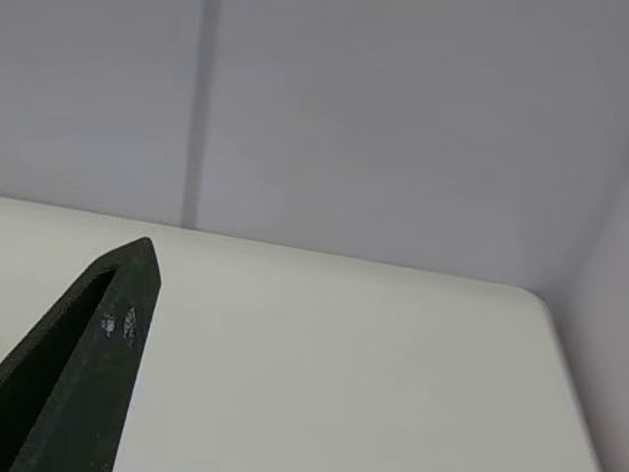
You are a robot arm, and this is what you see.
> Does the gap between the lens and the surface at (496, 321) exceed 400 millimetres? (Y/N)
Y.
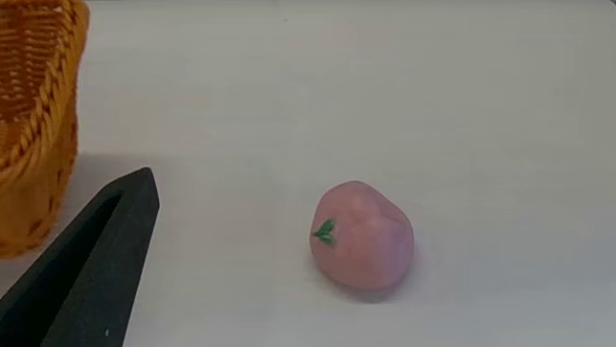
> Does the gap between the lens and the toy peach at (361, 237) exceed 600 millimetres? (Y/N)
N.
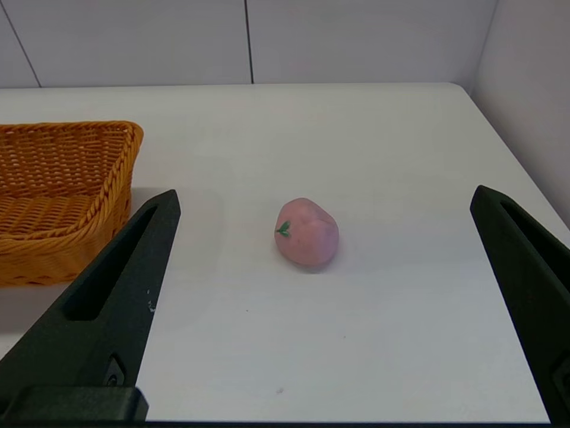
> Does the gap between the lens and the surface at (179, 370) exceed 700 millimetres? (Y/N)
N.
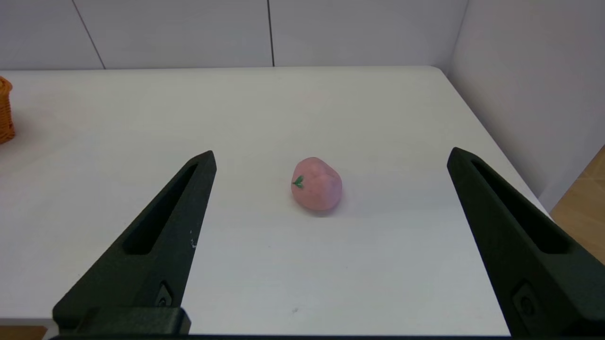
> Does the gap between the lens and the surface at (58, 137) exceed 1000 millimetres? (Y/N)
N.
